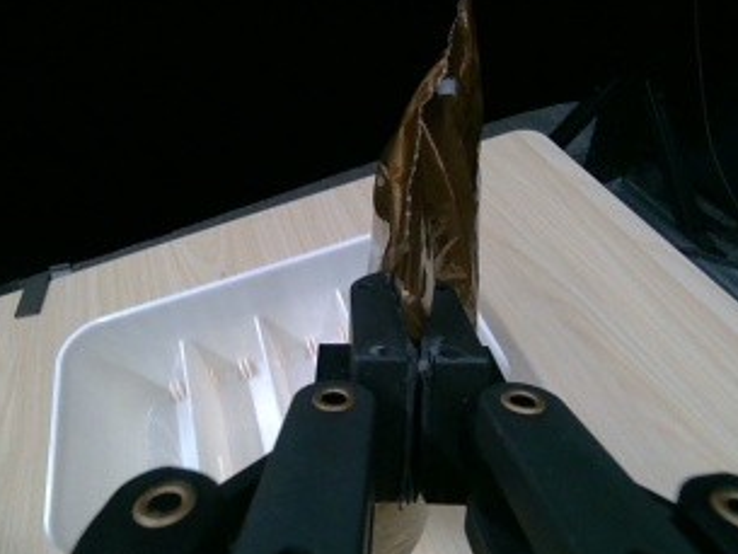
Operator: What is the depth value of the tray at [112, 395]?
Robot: around 0.329 meters
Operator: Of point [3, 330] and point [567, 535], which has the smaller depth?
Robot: point [567, 535]
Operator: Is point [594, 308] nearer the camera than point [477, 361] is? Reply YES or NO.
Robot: NO
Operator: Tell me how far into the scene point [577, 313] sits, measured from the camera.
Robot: around 0.395 meters
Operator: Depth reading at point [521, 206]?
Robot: around 0.475 meters
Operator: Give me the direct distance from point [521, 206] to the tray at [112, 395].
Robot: around 0.361 meters
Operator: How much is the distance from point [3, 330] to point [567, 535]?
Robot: around 0.507 meters
